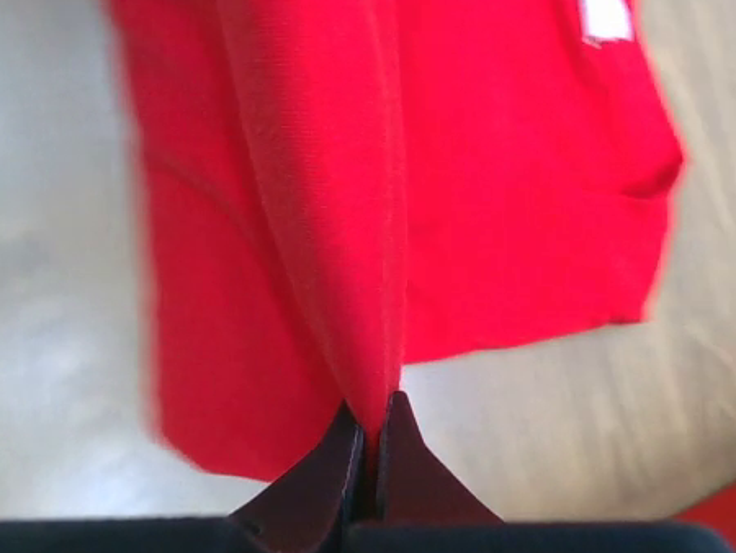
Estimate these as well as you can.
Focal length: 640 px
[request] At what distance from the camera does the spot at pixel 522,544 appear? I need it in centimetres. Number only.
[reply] 3.2
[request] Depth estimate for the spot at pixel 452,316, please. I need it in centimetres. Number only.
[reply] 27.7
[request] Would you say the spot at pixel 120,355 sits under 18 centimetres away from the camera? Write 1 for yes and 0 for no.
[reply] 0
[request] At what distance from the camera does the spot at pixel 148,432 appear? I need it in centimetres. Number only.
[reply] 25.3
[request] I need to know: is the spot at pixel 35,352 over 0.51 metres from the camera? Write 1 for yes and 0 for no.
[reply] 0
